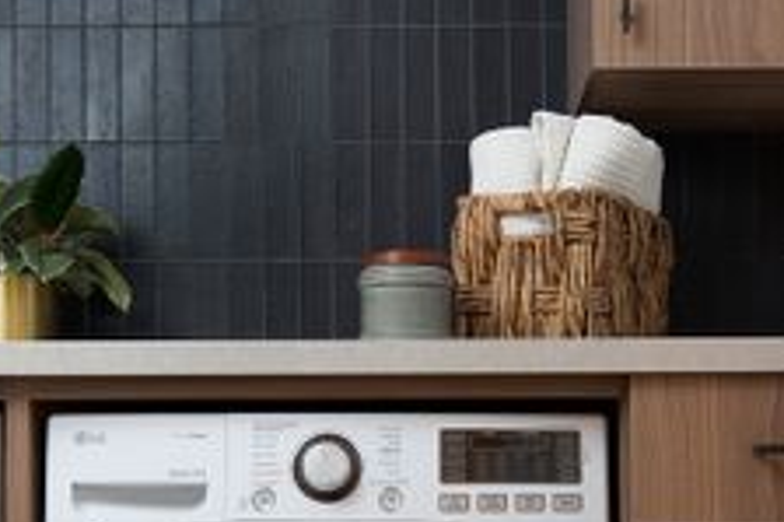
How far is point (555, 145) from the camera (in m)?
2.094
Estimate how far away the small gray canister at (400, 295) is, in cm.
208.4
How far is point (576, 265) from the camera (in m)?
2.031
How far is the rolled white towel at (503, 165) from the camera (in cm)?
209.8
